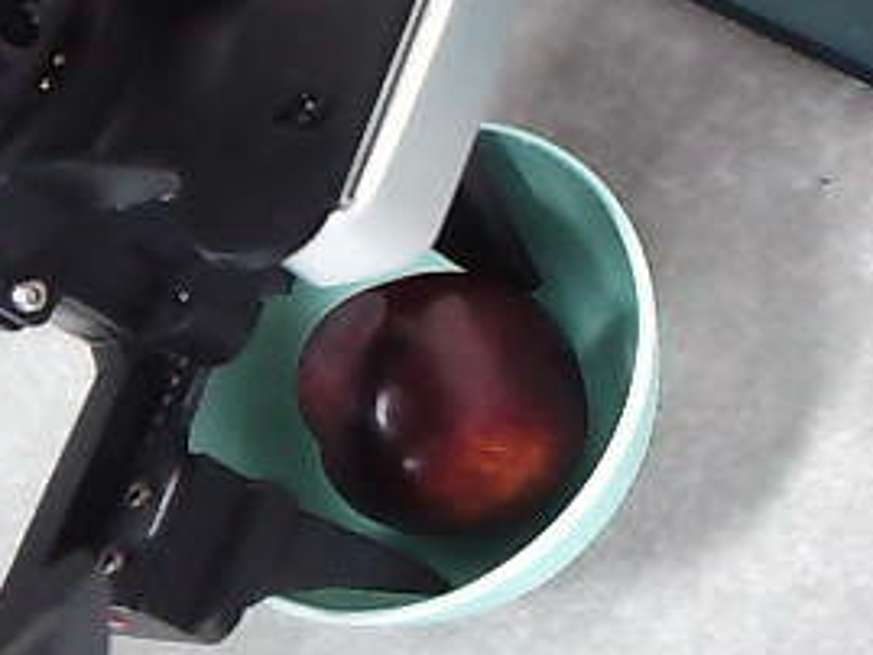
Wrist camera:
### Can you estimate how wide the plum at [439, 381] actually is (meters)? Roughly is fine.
0.06 meters

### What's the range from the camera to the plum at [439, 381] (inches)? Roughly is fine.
12 inches

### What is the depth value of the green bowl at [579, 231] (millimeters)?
333 millimeters

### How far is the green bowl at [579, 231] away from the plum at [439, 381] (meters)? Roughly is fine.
0.05 meters

